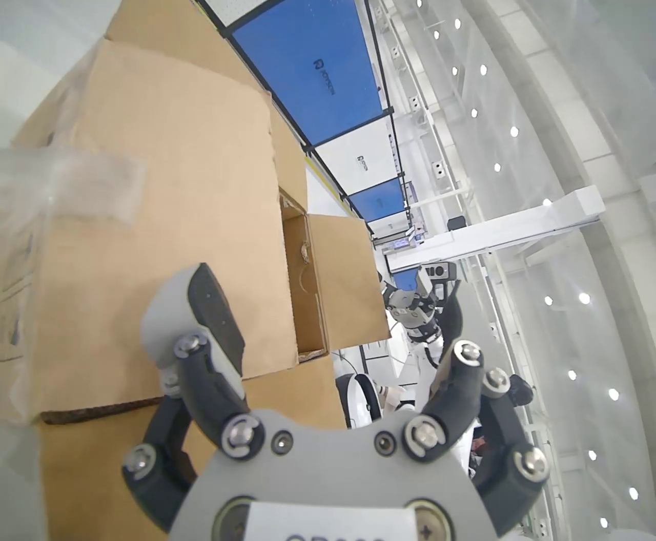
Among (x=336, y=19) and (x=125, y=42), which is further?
(x=336, y=19)

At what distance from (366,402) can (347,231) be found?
1.832 metres

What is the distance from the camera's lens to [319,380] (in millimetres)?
306

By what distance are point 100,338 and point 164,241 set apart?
63 millimetres

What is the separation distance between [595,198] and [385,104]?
351.5cm

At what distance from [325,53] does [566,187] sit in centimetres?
444.1

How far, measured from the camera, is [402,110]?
5411 millimetres

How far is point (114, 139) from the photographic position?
0.138 m

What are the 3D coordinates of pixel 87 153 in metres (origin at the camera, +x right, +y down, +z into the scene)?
(-0.136, -0.064, 0.124)

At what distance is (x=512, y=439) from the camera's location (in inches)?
2.55

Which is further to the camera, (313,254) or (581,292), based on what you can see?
(581,292)

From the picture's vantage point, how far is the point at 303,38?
194.3 cm

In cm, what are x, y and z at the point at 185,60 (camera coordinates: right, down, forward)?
(-13.0, -18.2, 19.9)

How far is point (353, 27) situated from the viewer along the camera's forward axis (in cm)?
191.9

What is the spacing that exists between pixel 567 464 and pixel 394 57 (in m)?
9.753

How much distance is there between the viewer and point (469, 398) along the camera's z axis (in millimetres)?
66

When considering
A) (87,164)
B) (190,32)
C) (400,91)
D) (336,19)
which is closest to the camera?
(87,164)

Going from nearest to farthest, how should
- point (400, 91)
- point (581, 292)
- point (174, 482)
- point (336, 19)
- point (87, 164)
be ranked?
point (174, 482)
point (87, 164)
point (336, 19)
point (581, 292)
point (400, 91)

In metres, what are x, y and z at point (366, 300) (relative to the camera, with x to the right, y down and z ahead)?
(0.056, 0.052, 0.423)

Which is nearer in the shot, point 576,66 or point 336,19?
point 336,19

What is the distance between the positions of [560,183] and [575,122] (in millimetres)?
995

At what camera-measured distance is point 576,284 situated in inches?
170.04

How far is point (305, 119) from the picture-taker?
276.5 cm
